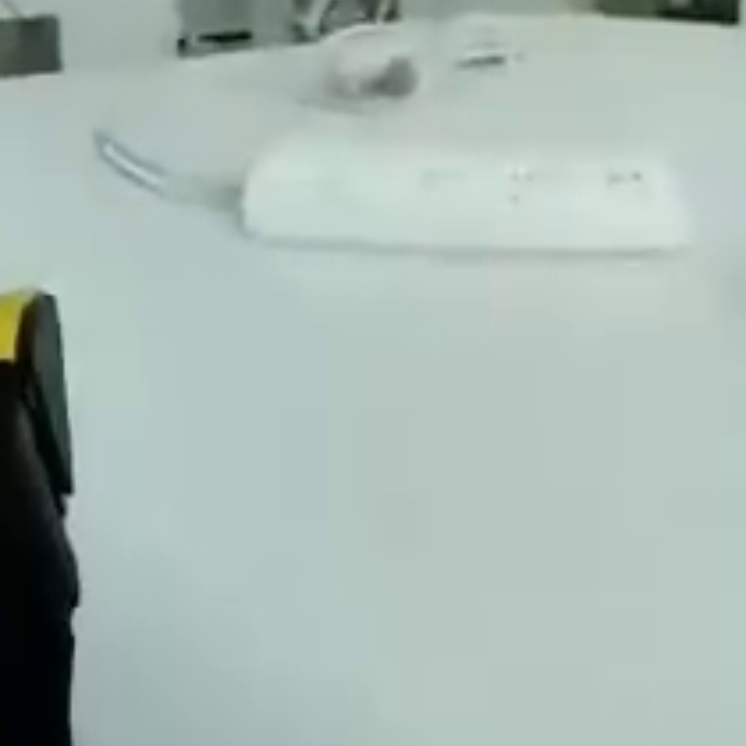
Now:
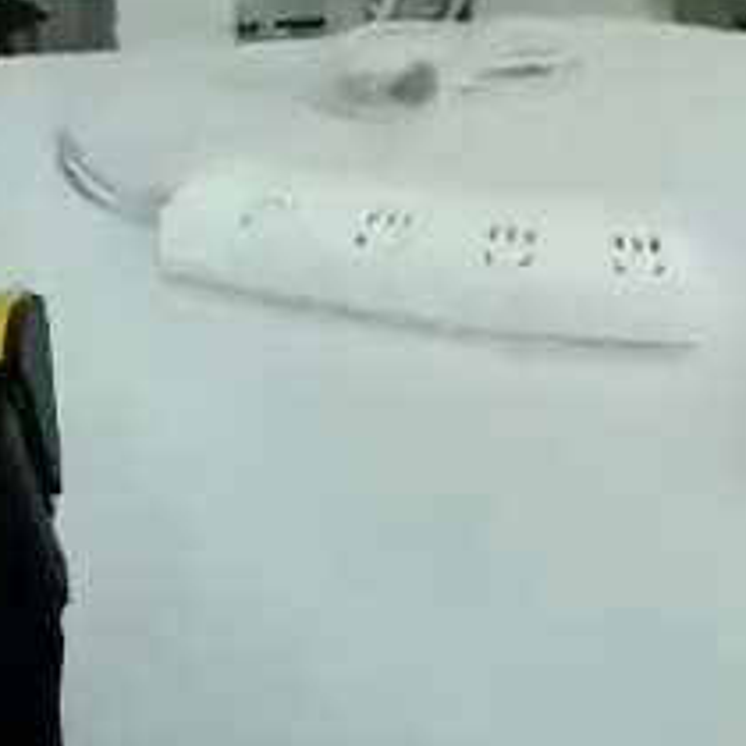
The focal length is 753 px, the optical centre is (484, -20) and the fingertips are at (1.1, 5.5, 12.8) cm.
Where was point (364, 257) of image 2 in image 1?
[416, 209]
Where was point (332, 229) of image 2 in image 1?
[379, 196]
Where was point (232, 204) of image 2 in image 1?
[302, 180]
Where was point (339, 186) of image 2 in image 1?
[382, 161]
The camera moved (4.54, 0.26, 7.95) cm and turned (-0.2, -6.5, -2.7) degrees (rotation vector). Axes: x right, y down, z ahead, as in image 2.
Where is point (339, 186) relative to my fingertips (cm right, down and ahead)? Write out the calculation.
Match in image 1: (382, 161)
Lens distortion: small
With the camera's turn undone = (382, 161) rotated by (0.2, 6.5, 2.7) degrees = (460, 154)
Shift in x = 460 - 339 = 121 px
Pixels from centre = 460 - 484 = -24 px
Depth = (focal length × move right - pixels from centre × move ahead) / shift = (753 × 4.54 - (-24) × 7.95) / 121 = (3418.62 - (-190.8)) / 121 = 3609.42 / 121 = 29.8 cm
Right of the camera ≈ -6.0 cm
Down from the camera ≈ 8.5 cm
From the fingertips = (right, down, depth) - fingertips = (-6.0, 8.5, 29.8) - (1.1, 5.5, 12.8) = (-7.1, 3.0, 17.0) cm
Between the fingers? no
